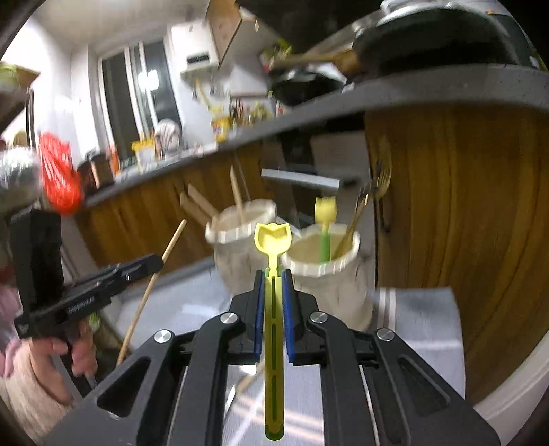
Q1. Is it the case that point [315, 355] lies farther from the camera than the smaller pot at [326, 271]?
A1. No

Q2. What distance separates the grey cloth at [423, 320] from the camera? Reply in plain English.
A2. Roughly 7.7 in.

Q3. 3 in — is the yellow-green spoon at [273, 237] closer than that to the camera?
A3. No

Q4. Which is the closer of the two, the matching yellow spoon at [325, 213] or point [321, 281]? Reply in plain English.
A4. The closer one is point [321, 281].

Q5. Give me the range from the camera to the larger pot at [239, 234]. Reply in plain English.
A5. 7.8 in or so.

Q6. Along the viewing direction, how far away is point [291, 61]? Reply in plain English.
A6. I'd say 18.5 in.

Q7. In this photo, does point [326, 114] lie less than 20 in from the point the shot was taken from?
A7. Yes

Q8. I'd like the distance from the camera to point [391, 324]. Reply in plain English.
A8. Roughly 8.3 in.

